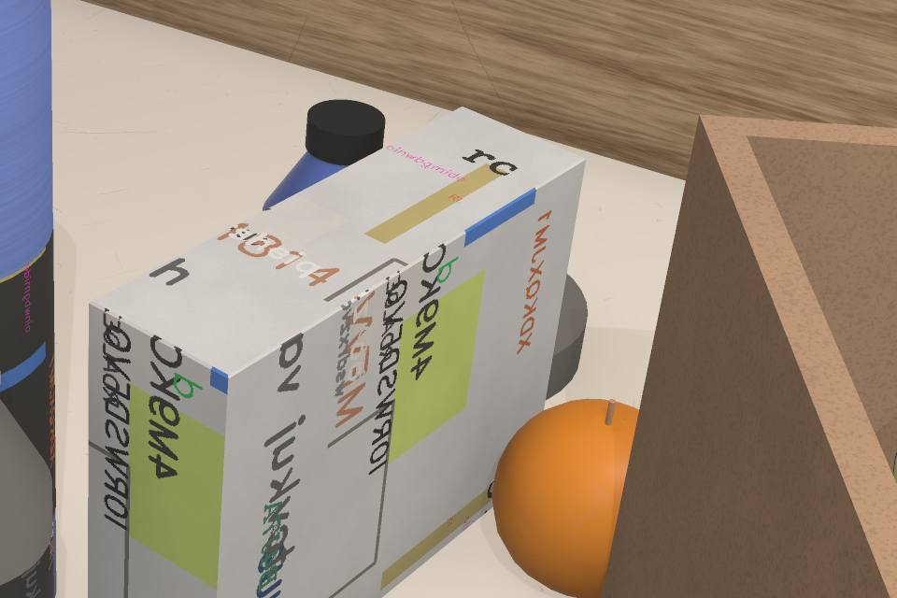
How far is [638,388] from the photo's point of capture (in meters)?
0.82

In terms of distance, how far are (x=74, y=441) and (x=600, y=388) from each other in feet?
0.77

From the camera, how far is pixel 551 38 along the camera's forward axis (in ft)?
3.23

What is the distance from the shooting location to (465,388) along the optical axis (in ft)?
2.19

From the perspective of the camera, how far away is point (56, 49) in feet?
3.43

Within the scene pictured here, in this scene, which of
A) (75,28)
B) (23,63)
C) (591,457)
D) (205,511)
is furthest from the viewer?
(75,28)

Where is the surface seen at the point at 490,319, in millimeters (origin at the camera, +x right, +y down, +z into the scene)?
(15, 7, 663)

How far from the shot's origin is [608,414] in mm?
667

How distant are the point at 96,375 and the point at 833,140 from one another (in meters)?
0.24

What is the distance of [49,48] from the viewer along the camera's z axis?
545mm

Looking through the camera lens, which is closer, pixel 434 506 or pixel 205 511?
pixel 205 511

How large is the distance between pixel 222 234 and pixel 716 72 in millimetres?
426

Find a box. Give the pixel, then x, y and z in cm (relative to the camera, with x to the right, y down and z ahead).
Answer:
(330, 374), at (-3.8, 2.4, 58.2)

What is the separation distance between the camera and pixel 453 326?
641mm

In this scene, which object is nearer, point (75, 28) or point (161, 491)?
point (161, 491)

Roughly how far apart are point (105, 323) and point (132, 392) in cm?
2.3

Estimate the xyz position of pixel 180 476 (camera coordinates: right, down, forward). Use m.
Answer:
(-0.083, 0.055, 0.566)

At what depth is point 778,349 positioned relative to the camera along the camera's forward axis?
460 millimetres
